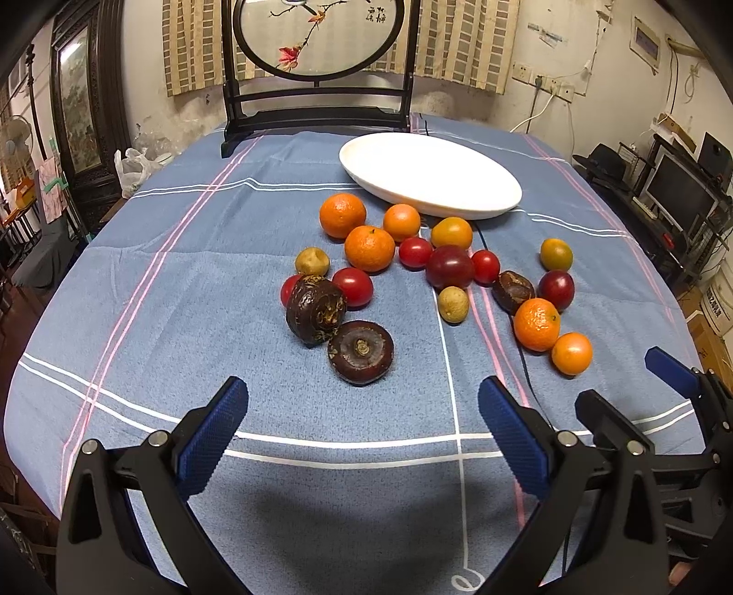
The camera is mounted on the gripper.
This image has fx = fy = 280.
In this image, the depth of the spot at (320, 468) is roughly 0.14 m.
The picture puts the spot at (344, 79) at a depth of 0.89 m.
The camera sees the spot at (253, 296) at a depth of 0.22 m.
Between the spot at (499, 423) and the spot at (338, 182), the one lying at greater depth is the spot at (338, 182).
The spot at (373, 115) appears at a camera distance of 0.46 m.
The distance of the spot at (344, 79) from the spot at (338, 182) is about 0.93 m.
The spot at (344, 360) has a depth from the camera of 0.17 m.
